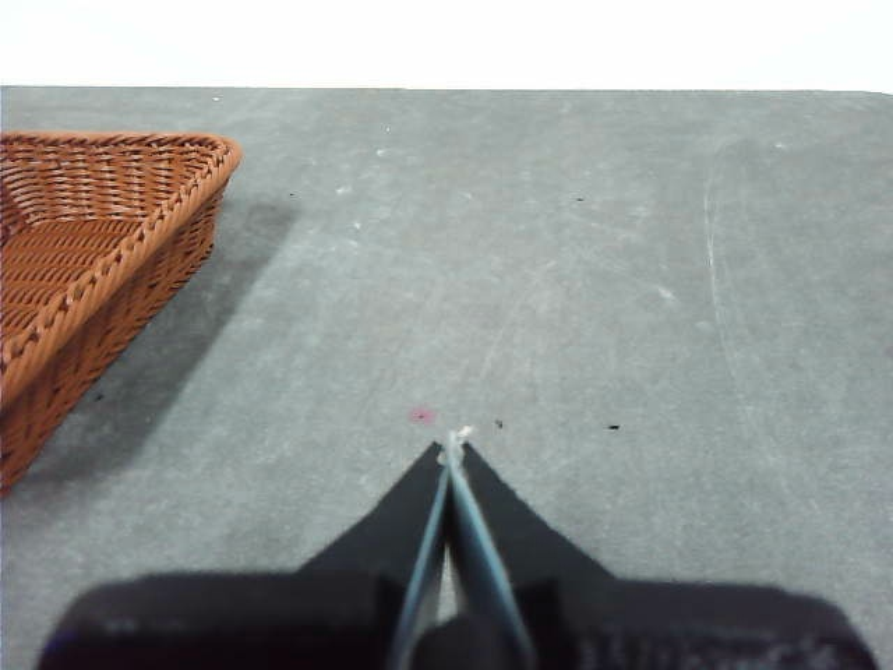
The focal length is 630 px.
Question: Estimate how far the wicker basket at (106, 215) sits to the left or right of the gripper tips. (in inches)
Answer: left 9.5 in

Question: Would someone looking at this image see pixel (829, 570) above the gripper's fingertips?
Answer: no

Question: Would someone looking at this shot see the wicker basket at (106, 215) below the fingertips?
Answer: no

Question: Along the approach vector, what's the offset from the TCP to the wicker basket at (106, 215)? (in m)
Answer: approximately 0.320 m

